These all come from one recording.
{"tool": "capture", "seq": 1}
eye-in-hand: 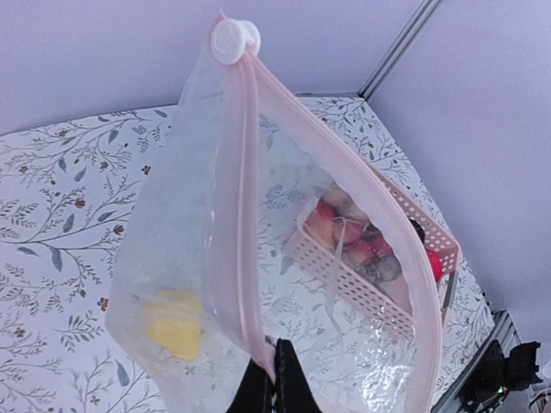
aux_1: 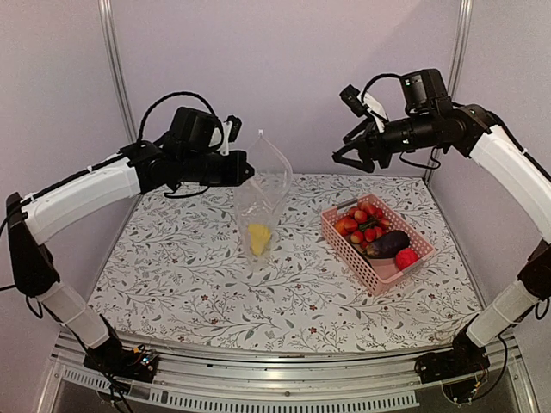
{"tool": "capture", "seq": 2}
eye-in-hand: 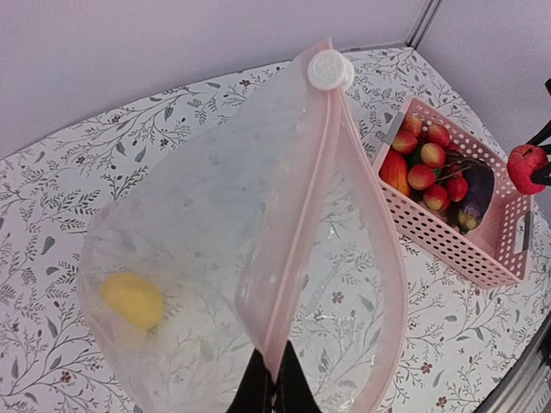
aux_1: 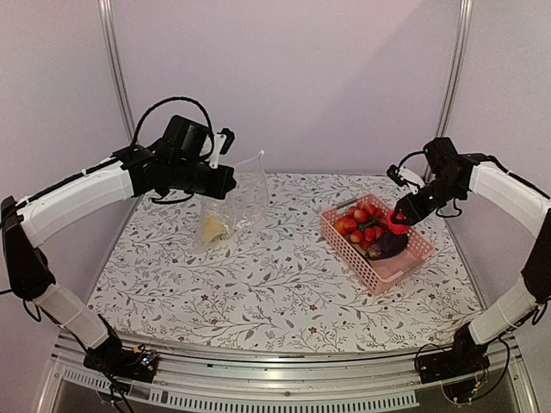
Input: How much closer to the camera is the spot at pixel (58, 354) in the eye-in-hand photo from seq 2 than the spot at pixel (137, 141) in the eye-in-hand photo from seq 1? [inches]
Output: 6.9
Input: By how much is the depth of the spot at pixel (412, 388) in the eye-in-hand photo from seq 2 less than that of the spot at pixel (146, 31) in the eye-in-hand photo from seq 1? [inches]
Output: 2.4
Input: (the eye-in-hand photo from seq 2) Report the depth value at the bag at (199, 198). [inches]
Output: 15.3
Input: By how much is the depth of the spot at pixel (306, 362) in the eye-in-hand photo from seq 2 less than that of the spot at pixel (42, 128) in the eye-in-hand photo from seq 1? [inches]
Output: 3.0
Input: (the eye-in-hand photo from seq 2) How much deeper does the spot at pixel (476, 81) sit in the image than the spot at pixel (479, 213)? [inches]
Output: 7.9
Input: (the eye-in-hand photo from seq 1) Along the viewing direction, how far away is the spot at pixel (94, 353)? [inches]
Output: 11.0
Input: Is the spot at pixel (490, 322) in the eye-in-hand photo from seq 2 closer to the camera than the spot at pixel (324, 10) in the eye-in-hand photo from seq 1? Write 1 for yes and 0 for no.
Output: 1
